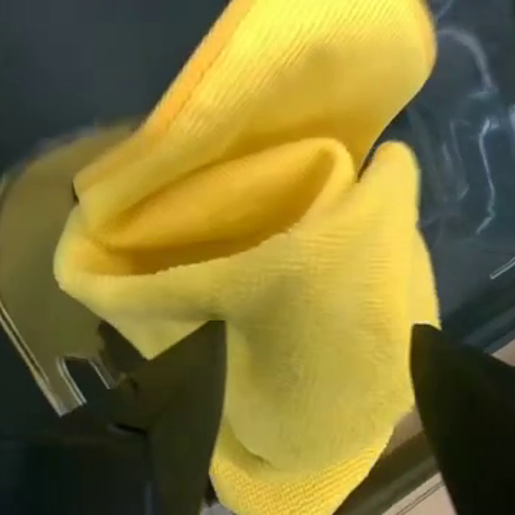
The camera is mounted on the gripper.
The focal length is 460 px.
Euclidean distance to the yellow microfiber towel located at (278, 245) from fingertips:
1 inch
